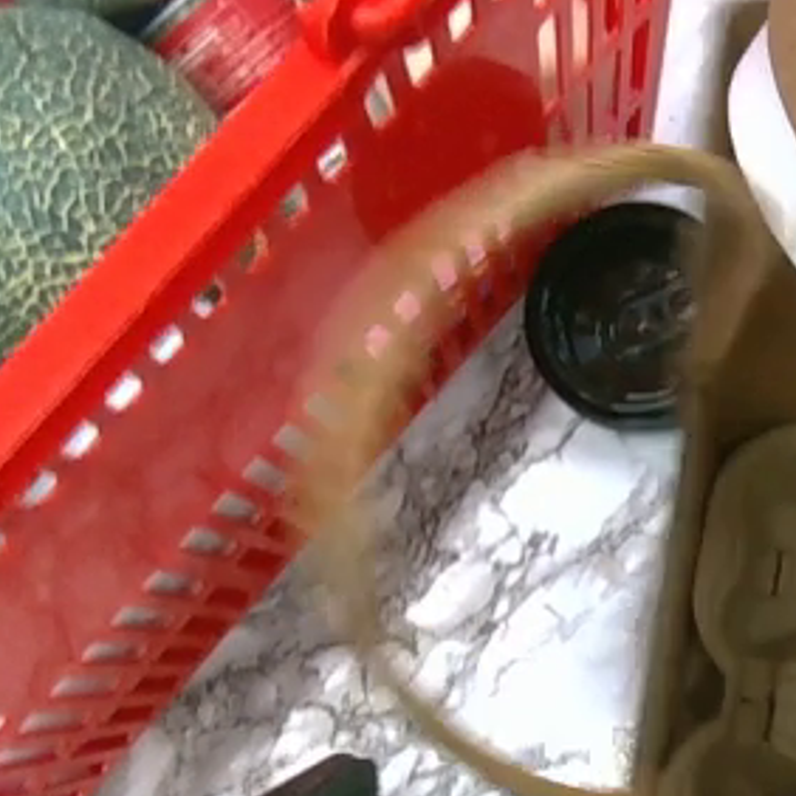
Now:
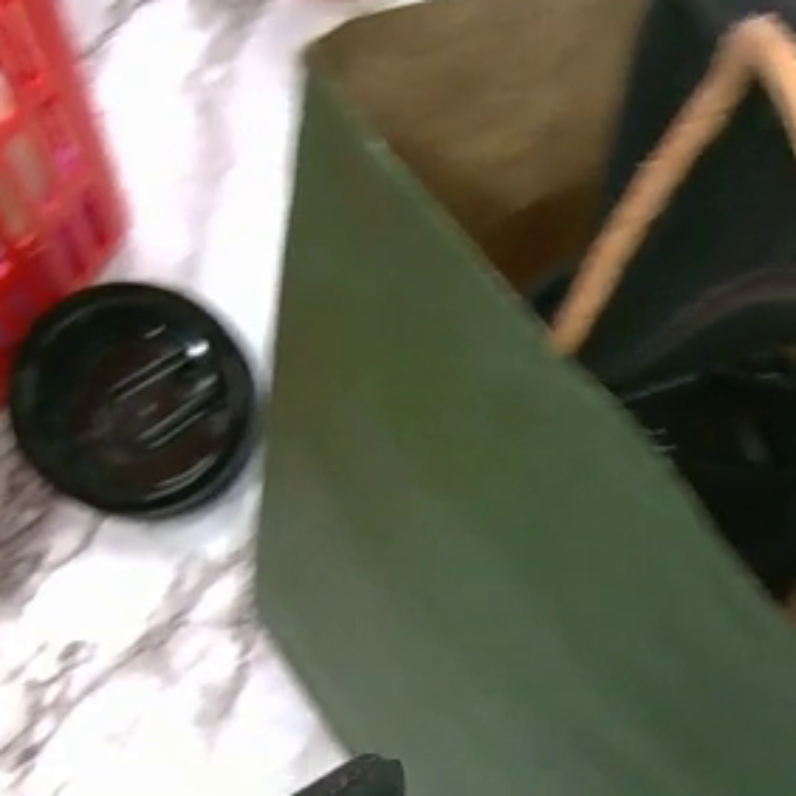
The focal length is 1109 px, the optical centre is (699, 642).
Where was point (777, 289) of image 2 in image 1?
moved
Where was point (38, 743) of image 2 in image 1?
[496, 620]
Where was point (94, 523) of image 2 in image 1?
[573, 425]
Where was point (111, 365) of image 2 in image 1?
[618, 279]
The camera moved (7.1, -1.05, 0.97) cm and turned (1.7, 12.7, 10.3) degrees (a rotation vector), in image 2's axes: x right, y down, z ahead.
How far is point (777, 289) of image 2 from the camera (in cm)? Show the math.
Same point in image 1: it moved, so can't triangulate
Estimated depth ≈ 15.3 cm
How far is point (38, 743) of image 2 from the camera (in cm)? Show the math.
Same point in image 1: (496, 620)
Lens distortion: too large to triangulate
Estimated depth ≈ 41.9 cm
